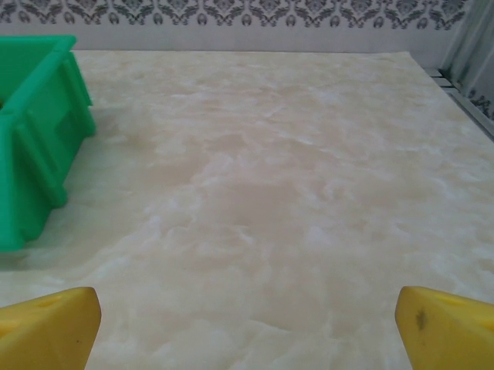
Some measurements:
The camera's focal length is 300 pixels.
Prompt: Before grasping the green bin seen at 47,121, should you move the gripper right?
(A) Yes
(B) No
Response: (B)

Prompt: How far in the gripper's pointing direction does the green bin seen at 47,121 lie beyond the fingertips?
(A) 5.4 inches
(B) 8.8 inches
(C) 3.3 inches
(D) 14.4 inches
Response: (A)

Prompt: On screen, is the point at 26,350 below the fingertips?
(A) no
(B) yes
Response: (B)

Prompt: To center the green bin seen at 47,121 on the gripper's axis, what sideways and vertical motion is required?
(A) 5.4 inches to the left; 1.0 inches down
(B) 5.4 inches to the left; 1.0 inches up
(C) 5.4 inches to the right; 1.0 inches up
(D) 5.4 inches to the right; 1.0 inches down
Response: (B)

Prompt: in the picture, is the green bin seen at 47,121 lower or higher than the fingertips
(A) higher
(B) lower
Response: (A)

